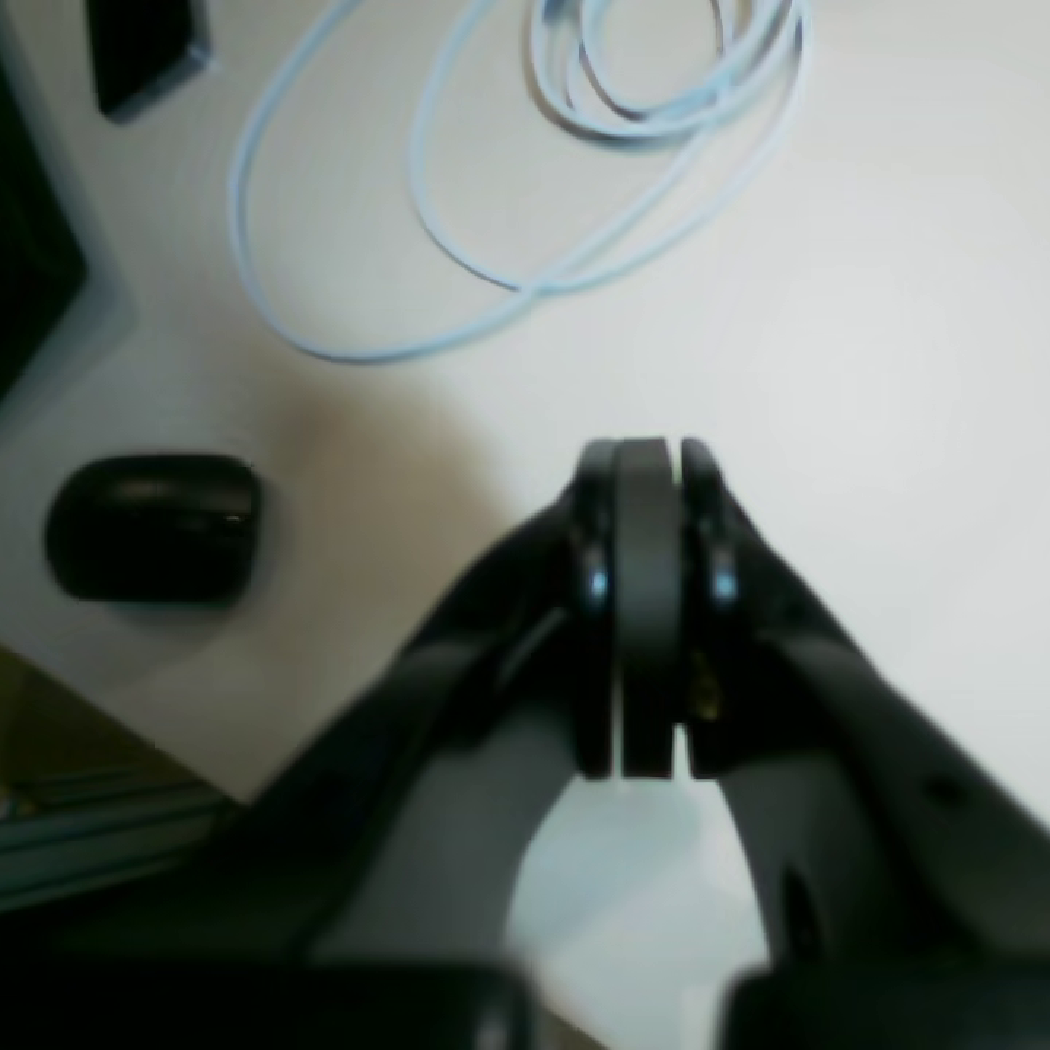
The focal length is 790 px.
**Question:** Is the breadth of the black mouse smaller than 100mm? Write 1 for yes and 0 for no.
**Answer:** 1

